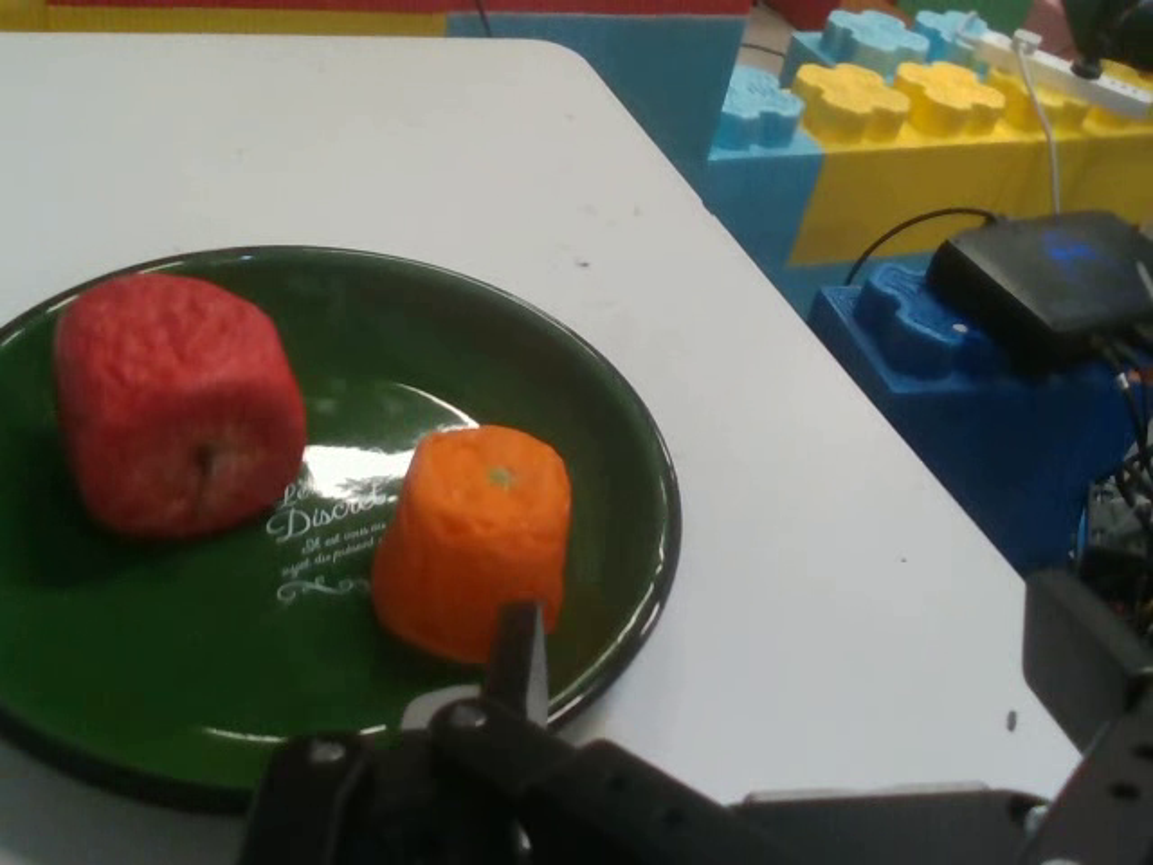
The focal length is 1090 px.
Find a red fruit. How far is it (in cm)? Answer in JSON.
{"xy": [173, 406], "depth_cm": 29.5}
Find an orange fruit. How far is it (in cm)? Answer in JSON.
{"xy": [478, 537], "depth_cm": 29.4}
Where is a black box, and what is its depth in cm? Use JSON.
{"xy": [1054, 271], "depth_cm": 93.9}
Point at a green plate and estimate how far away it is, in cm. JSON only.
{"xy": [453, 332], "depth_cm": 40.7}
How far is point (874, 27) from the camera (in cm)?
141.6
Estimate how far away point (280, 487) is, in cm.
33.9
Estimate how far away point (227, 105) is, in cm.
54.5
